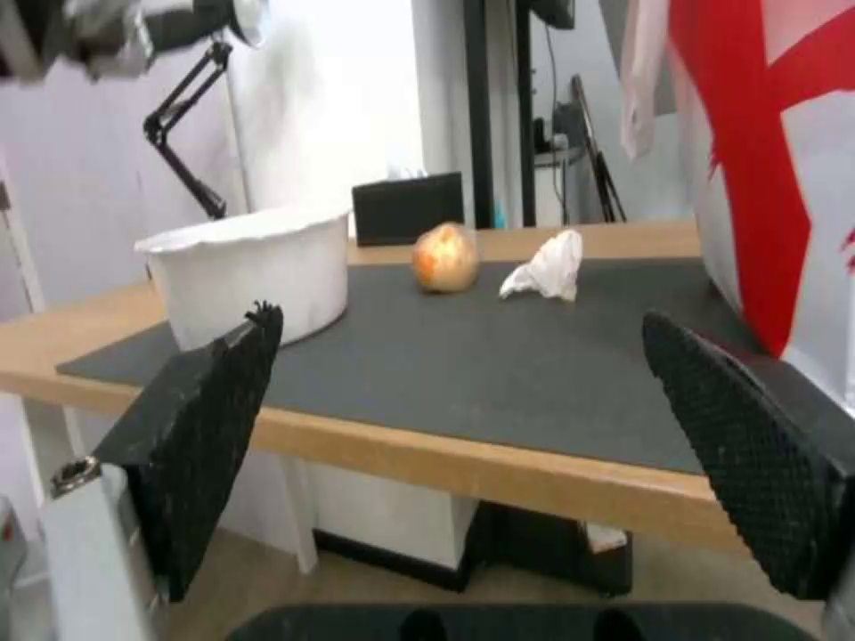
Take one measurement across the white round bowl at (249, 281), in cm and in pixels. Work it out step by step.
Actual size ≈ 18.8 cm
Edges: (162, 298), (346, 263)
Size in pixels = √((346 − 162)² + (298 − 263)²) = 187 px
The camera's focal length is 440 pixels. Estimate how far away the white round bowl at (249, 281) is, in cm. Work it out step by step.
Distance = focal length × actual size / size in pixels = 440 × 18.8 / 187 = 44.2 cm
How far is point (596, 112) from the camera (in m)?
2.757
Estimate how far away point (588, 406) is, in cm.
29.6
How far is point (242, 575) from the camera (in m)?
1.356
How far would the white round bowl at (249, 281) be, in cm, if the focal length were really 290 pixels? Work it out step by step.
Distance = focal length × actual size / size in pixels = 290 × 18.8 / 187 = 29.2 cm
